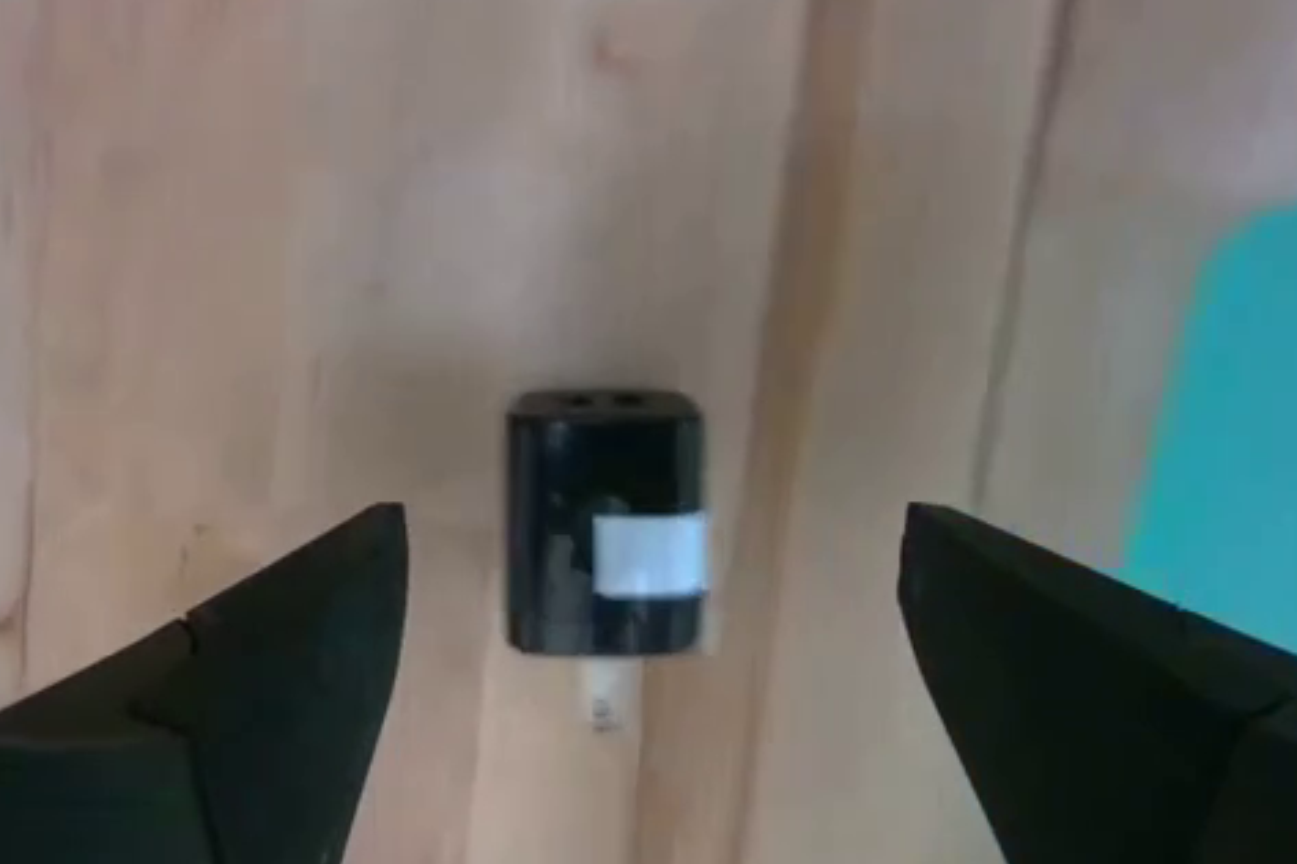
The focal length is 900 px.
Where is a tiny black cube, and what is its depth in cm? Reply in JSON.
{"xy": [601, 528], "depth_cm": 13.5}
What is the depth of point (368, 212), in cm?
15.6
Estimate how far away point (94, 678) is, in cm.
6.4
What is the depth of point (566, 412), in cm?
13.8
